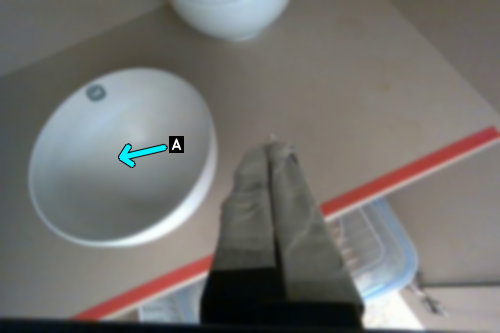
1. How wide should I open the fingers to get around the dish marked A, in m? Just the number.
0.119
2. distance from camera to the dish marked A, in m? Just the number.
0.221
